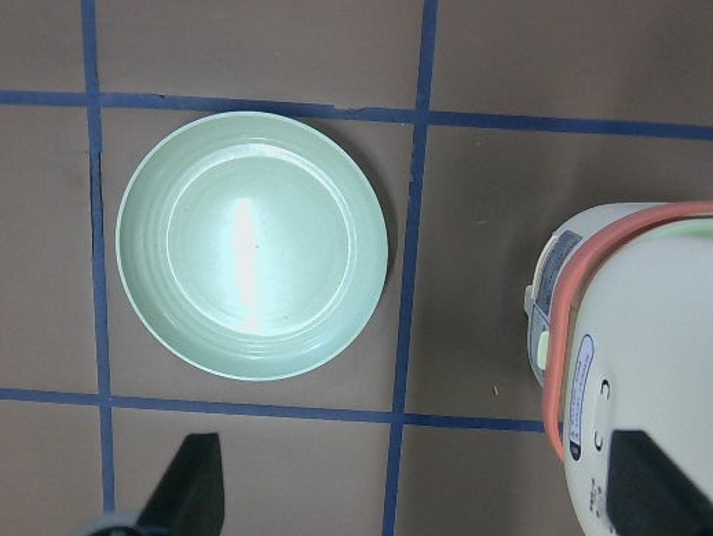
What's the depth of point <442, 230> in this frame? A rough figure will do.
49 cm
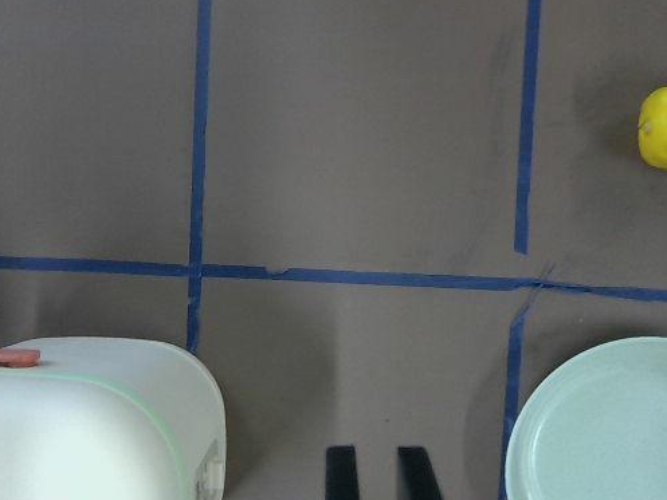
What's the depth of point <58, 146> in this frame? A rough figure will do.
48 cm
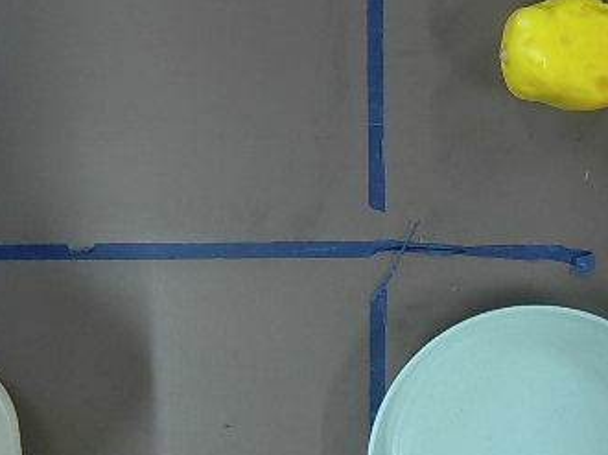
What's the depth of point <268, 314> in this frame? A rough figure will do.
54 cm
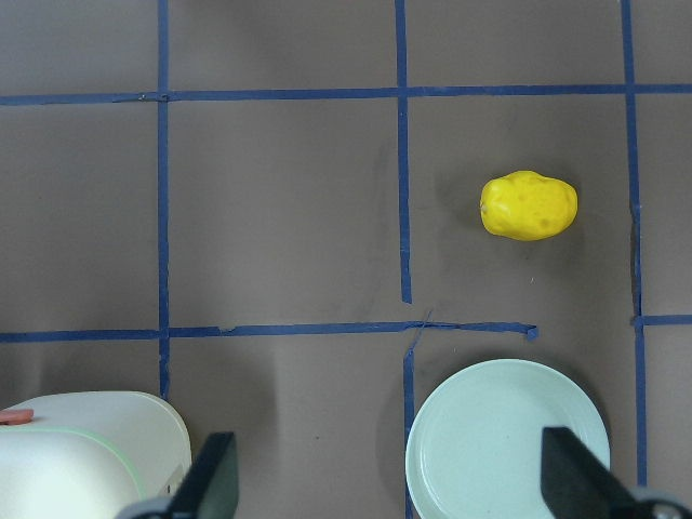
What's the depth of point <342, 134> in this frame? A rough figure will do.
52 cm
